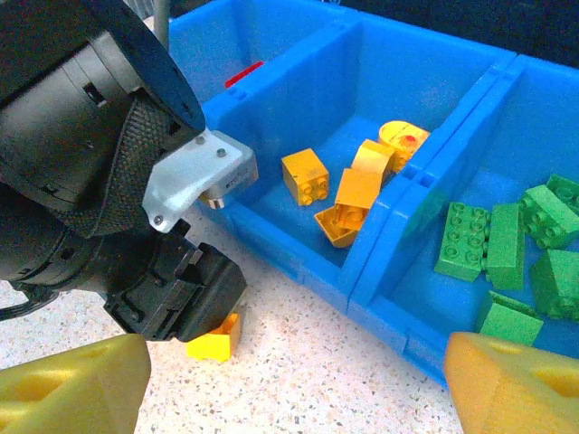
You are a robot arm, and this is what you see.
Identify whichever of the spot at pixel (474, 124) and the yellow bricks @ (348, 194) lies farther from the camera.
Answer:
yellow bricks @ (348, 194)
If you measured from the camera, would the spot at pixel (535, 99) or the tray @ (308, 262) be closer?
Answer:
tray @ (308, 262)
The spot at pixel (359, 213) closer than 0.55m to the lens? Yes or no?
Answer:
Yes
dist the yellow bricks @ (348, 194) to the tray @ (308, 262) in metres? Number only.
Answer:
0.066
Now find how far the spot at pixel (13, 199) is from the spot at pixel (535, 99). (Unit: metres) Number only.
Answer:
0.349
